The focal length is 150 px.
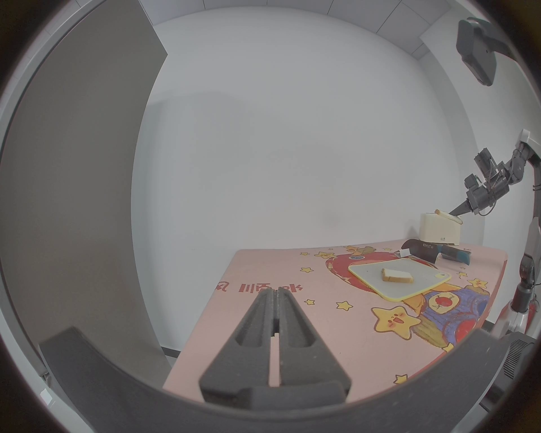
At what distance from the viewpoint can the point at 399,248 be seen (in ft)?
1.71

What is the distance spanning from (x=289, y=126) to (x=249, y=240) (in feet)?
1.82

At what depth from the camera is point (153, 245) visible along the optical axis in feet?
1.96

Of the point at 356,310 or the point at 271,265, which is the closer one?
the point at 356,310

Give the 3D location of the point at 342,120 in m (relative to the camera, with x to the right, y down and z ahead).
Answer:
(0.379, -0.495, 0.630)

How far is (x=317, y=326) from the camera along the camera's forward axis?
7.09 inches

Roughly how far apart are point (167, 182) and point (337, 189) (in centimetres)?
79.8

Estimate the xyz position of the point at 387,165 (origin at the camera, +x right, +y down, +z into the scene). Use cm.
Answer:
(66.4, -28.5, 66.4)

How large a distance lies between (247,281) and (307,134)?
658 mm

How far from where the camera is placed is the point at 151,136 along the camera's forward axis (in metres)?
0.57

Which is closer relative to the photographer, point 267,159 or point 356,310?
point 356,310

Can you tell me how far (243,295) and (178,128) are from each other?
776 mm

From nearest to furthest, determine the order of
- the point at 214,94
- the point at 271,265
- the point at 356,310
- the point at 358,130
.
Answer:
the point at 356,310 < the point at 271,265 < the point at 214,94 < the point at 358,130

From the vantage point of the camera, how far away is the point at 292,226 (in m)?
0.64

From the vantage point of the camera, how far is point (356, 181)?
0.65 metres

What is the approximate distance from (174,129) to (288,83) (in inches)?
24.73

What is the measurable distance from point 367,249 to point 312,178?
40.4 centimetres

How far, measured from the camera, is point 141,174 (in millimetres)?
576

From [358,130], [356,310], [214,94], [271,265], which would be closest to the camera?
[356,310]

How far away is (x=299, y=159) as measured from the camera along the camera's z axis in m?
0.63

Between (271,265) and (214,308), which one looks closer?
(214,308)

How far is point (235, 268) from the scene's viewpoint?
41.3 cm

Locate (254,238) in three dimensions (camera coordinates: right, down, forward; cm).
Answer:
(-6.7, 9.6, 62.7)
